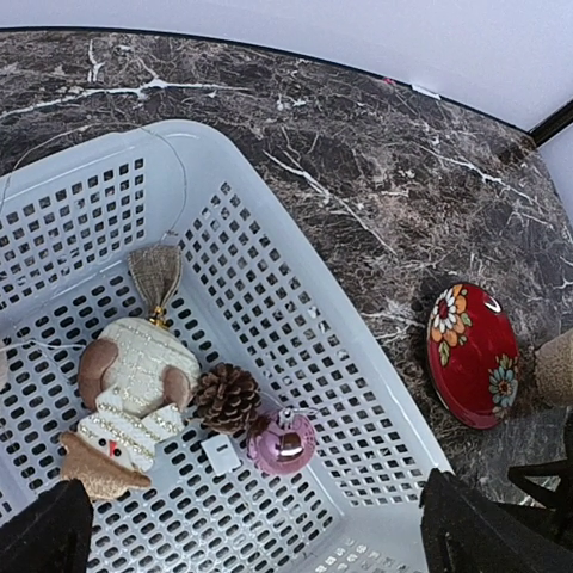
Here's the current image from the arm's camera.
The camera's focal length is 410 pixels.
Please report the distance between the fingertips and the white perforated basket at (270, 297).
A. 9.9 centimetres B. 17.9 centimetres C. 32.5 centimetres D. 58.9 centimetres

B. 17.9 centimetres

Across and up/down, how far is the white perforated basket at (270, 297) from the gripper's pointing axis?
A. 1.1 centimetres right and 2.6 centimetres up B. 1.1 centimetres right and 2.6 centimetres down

B. 1.1 centimetres right and 2.6 centimetres down

